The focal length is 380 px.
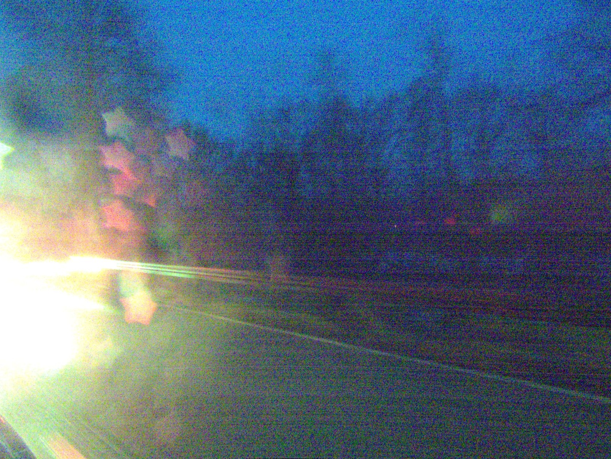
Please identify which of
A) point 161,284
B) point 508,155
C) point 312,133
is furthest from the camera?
point 508,155

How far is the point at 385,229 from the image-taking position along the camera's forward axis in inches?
2188

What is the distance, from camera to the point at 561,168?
2474cm

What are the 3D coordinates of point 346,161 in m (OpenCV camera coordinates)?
(3.93, -6.36, 36.94)

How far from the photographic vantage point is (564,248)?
2627 centimetres

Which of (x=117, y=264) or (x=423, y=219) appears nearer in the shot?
(x=117, y=264)

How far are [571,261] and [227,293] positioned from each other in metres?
18.7

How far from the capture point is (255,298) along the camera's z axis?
35.7m

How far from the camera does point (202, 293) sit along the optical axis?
16492mm

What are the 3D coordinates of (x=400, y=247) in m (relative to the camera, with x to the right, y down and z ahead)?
(11.85, 2.18, 47.94)

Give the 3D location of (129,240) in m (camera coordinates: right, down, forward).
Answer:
(-27.78, 1.69, 59.16)

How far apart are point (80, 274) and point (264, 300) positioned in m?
28.5

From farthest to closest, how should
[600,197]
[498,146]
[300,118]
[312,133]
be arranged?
[498,146]
[600,197]
[300,118]
[312,133]

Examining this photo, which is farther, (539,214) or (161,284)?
(539,214)

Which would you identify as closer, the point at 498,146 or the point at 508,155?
the point at 508,155

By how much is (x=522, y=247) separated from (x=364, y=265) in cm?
1687

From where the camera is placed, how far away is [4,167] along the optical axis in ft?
115

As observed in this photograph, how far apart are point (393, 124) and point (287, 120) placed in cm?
105

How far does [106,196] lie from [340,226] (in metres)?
47.8

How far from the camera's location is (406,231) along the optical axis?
48212mm

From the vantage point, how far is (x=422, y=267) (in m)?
52.2

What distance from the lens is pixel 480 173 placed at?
169 feet

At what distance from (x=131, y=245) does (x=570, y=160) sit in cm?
5707
